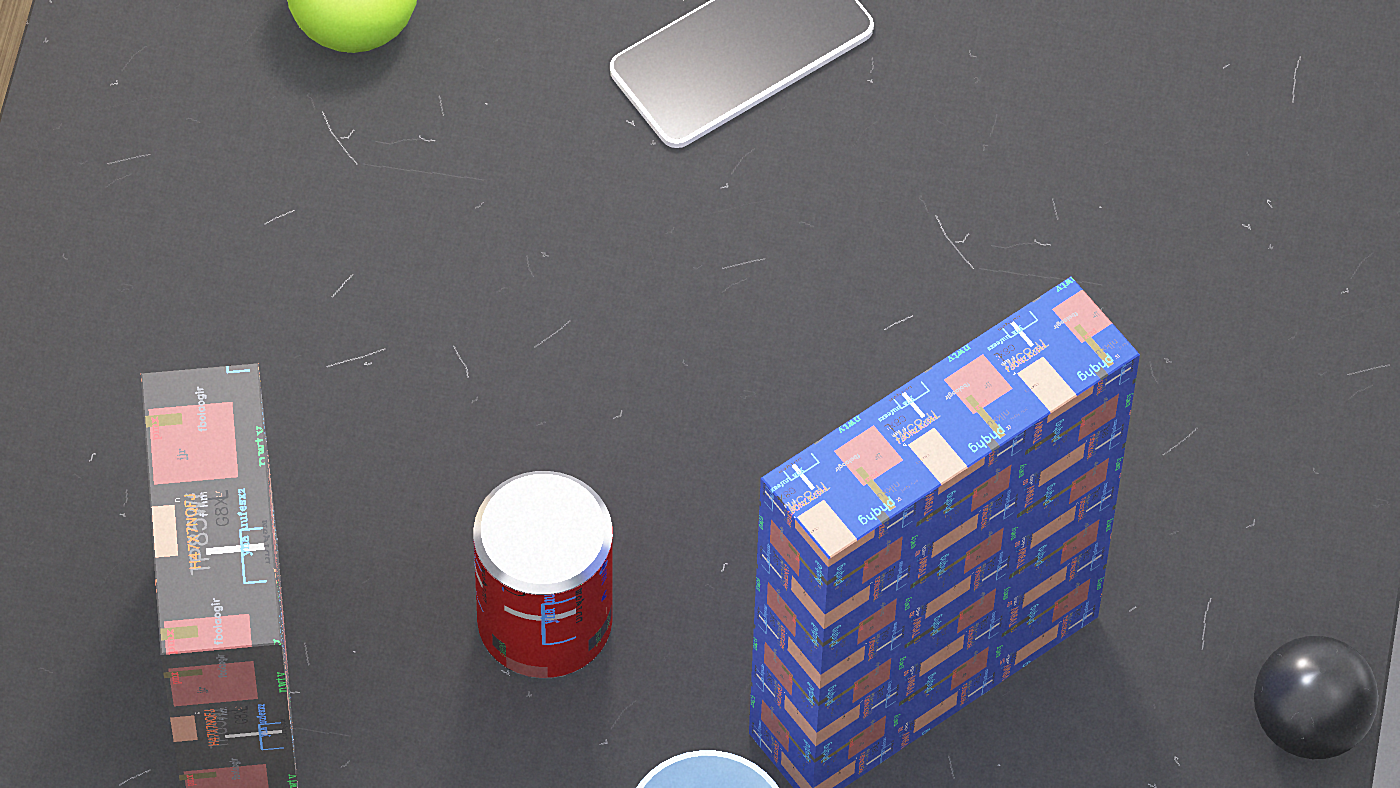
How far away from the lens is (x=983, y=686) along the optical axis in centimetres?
325.1

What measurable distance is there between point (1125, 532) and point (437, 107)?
472mm

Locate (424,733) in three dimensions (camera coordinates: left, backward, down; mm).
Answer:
(149, -3246, 184)

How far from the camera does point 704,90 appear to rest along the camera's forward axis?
3.434 m

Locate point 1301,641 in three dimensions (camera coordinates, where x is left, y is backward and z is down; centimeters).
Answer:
(-32.3, -321.6, 13.3)

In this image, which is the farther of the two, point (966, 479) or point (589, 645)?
point (589, 645)

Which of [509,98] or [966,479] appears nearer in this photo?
[966,479]

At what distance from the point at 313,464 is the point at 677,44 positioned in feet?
1.109

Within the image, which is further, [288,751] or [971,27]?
[971,27]

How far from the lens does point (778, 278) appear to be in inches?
133.26

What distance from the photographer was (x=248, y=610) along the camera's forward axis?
305.5cm

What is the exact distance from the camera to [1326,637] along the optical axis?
322.1 centimetres

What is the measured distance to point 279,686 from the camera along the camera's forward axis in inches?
121.64

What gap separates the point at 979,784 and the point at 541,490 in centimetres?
28.8

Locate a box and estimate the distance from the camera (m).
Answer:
[938,540], 3.042 m

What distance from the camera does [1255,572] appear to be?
3299 millimetres

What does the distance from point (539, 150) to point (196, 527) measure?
436 millimetres

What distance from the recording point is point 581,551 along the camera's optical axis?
3176 millimetres
